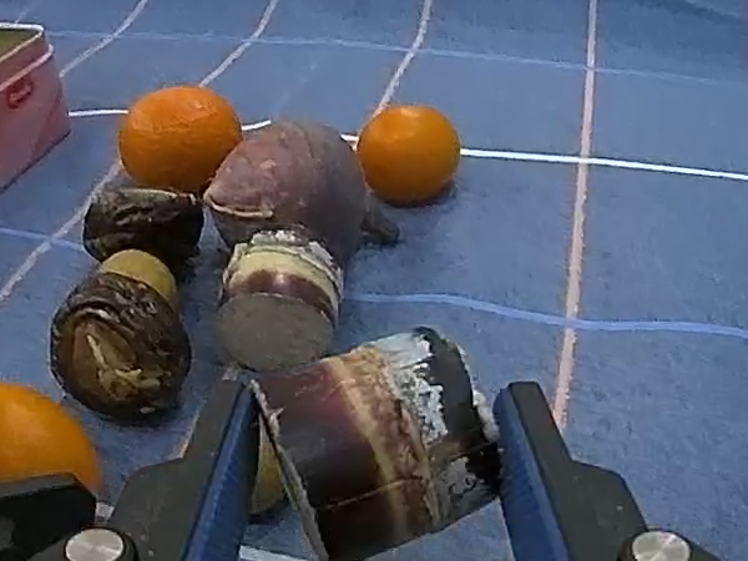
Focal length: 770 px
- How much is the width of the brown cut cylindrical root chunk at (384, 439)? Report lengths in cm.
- 3.0 cm
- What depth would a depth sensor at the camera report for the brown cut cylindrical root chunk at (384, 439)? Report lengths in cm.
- 10.5 cm
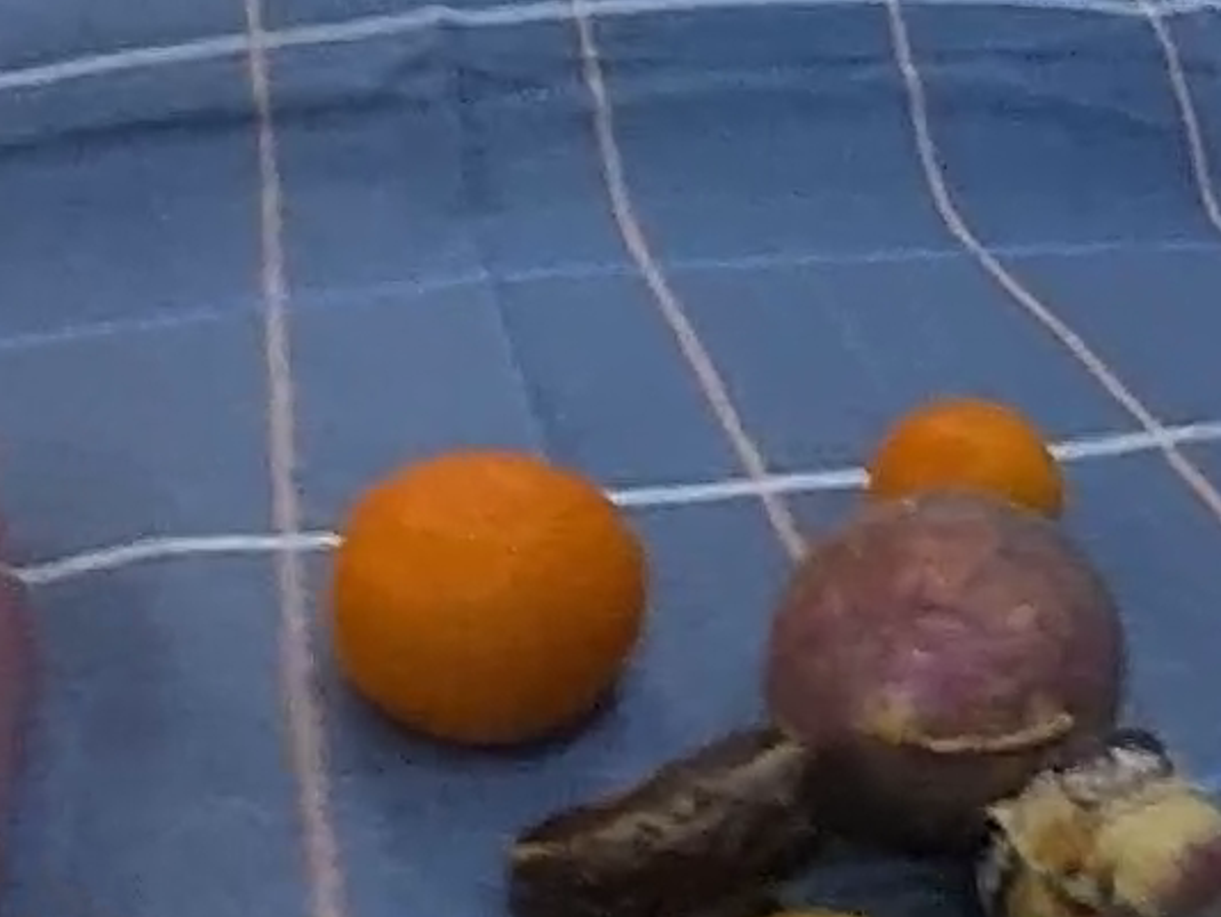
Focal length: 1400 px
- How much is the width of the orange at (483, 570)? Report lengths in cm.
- 4.4 cm
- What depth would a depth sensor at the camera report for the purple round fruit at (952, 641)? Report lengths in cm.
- 16.9 cm
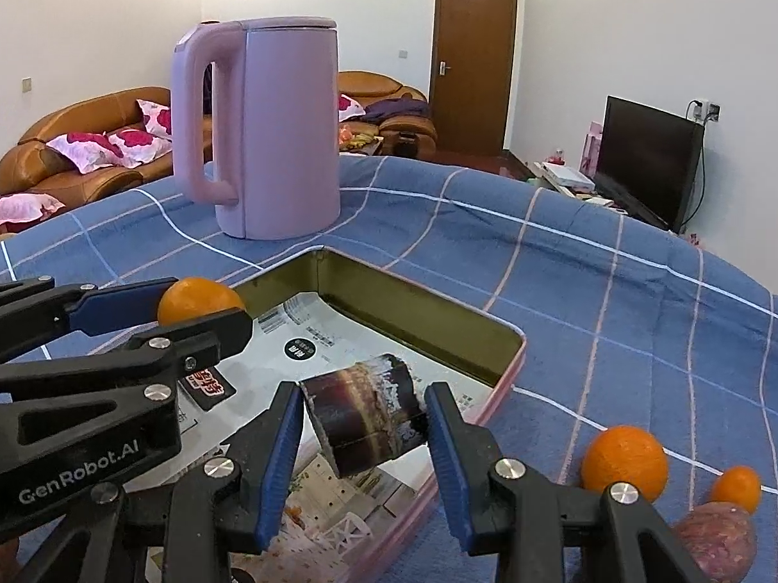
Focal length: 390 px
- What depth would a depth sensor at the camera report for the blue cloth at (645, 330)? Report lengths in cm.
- 25.4 cm
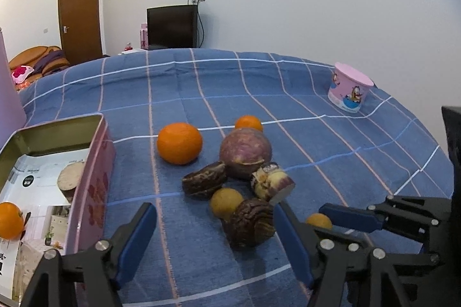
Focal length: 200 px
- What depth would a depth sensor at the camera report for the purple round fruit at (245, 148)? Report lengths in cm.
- 16.4 cm
